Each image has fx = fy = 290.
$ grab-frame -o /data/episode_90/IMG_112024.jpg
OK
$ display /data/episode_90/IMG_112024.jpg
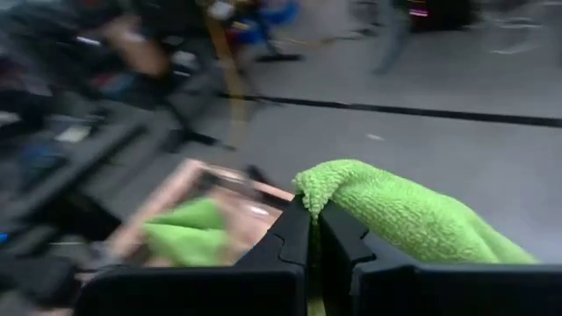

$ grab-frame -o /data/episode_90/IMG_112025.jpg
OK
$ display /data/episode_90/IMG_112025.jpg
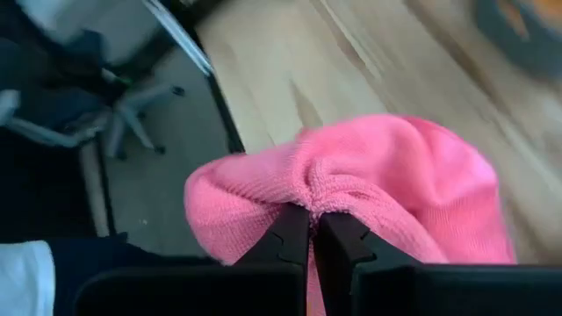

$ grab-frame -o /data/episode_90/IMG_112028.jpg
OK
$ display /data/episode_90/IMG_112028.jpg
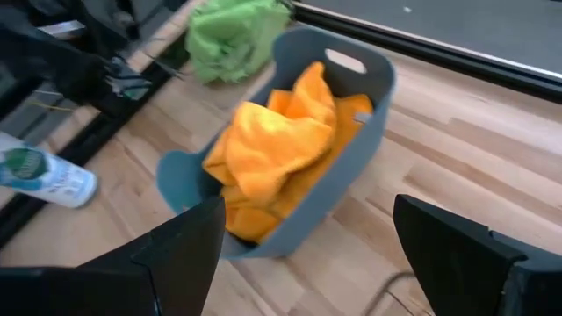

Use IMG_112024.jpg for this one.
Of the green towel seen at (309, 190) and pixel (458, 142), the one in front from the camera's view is the green towel seen at (309, 190).
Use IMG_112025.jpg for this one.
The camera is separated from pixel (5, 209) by 5.1 ft.
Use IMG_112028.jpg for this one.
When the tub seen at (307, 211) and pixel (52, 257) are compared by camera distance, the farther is pixel (52, 257).
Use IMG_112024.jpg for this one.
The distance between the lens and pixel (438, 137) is 5.7 ft.
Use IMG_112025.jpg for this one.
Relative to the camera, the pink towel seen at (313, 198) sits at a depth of 0.3 ft.
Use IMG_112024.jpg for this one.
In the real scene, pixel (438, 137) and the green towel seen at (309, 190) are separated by 6.2 ft, point to point.
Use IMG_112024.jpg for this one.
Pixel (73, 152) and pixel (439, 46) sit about 8.6 ft from each other.
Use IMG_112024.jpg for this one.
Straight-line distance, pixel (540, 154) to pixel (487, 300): 6.1 ft.
